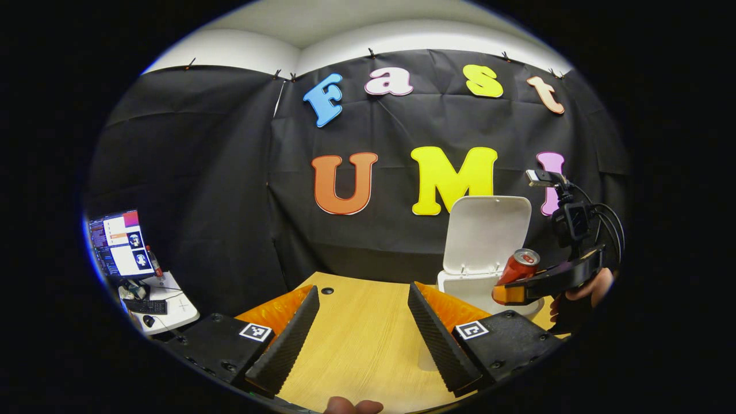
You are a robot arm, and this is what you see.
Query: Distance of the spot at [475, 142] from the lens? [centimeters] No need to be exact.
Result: 58 centimeters
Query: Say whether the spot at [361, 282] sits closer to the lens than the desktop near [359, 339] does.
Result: No
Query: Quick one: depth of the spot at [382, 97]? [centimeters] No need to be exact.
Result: 65 centimeters
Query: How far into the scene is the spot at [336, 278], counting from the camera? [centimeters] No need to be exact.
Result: 76 centimeters
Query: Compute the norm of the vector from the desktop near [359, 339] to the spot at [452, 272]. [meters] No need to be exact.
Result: 0.33 meters
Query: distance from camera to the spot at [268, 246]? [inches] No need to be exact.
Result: 32 inches
